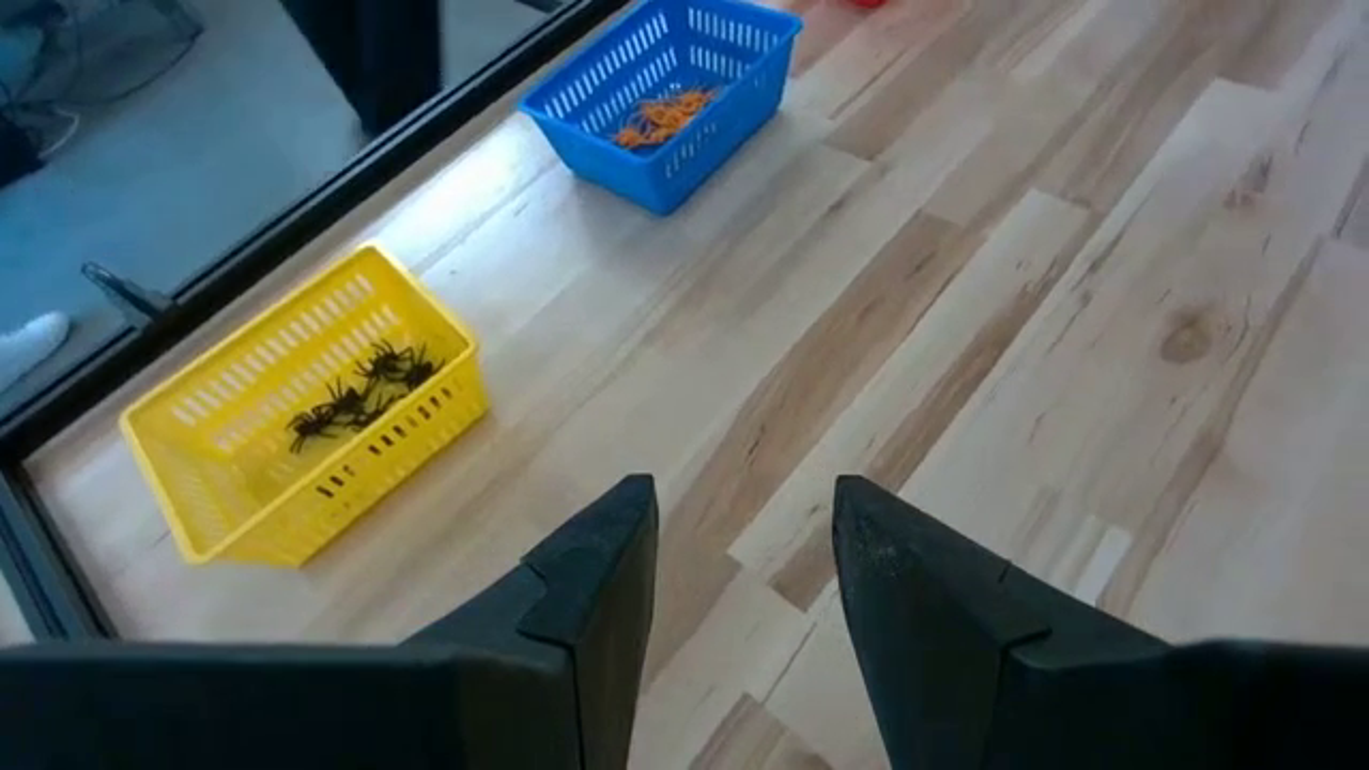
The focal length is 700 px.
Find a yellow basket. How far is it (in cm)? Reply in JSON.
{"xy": [272, 514], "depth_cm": 30.1}
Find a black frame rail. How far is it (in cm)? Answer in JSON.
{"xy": [39, 565], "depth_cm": 34.7}
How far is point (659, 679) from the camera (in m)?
0.290
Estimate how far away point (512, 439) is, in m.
0.364
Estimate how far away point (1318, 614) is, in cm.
26.6
